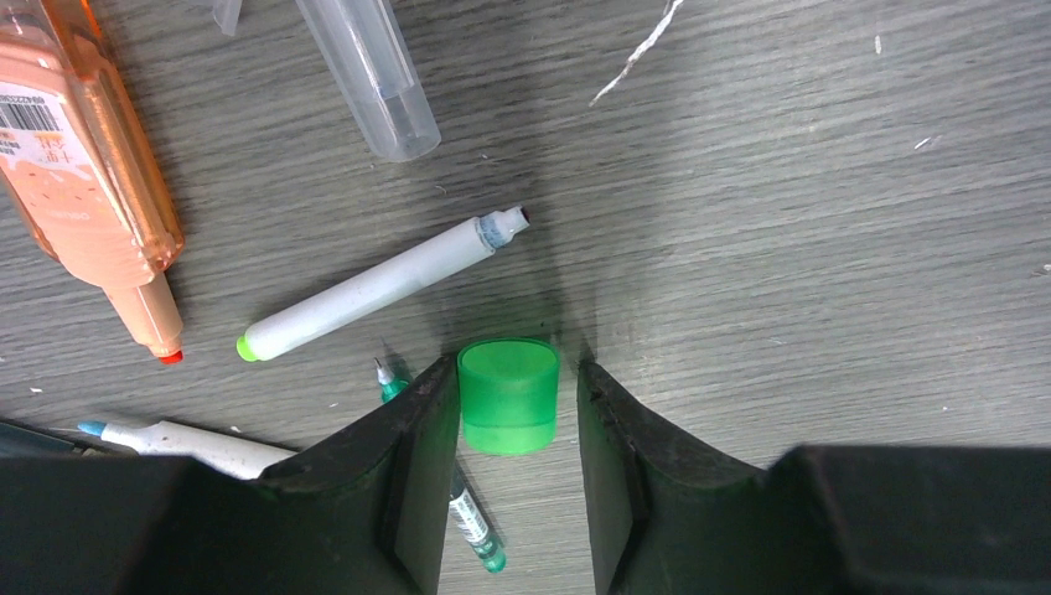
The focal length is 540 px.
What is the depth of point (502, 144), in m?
0.107
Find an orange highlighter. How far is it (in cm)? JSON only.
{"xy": [78, 166], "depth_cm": 9.6}
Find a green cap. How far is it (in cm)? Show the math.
Pixel: (508, 366)
Edges: (508, 339), (508, 454)
Size in the image = 454 - 339 = 115 px
Physical size: about 3.0 cm
Distance = focal length * physical size / size in the image = 540 * 3.0 / 115 = 14.1 cm
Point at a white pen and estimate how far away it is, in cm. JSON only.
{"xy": [461, 247], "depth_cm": 11.4}
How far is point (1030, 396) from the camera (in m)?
0.156
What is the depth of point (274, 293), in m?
0.132
